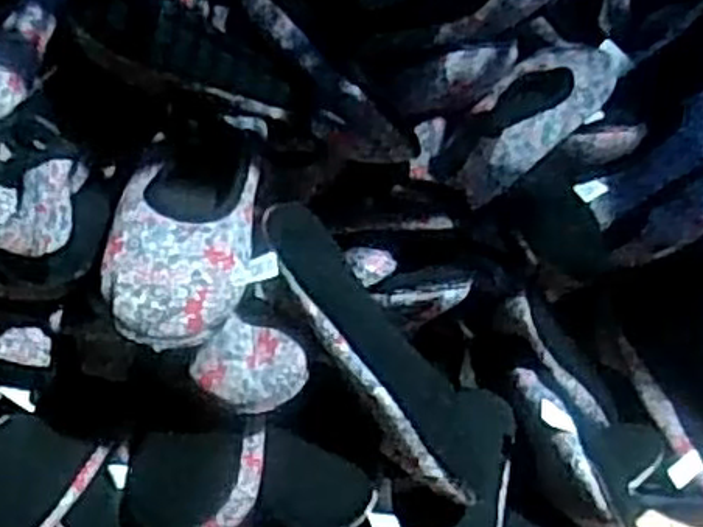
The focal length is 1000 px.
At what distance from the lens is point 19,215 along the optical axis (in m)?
0.64

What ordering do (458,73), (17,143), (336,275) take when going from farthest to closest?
(458,73) > (336,275) > (17,143)

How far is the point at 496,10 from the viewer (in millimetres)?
938

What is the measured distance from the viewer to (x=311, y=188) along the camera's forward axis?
2.705ft

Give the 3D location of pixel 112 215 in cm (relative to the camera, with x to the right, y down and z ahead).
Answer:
(-17.1, -3.4, 72.6)

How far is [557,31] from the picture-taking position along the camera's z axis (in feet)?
3.39

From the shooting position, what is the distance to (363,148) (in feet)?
2.44

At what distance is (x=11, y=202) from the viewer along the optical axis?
64.8cm

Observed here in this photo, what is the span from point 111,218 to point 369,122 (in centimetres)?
19.9

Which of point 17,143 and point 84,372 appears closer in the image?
point 17,143

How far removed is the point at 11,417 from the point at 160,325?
6.82 inches

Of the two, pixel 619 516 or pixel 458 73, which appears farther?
pixel 458 73

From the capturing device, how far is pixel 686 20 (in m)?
1.02

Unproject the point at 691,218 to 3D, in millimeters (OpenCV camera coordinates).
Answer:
(327, -43, 958)

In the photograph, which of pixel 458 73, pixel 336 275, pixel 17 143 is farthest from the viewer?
pixel 458 73

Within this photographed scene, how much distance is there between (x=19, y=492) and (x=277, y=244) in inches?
10.14

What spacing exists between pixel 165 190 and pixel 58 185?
9.1 centimetres

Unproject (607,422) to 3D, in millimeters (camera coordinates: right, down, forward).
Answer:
(247, 153, 945)

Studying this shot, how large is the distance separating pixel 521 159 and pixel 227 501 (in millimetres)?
407

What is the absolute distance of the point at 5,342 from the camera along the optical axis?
72.9 cm

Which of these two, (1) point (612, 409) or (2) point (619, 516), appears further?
(1) point (612, 409)

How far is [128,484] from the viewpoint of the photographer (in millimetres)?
736

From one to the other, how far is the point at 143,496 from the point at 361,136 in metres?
0.31
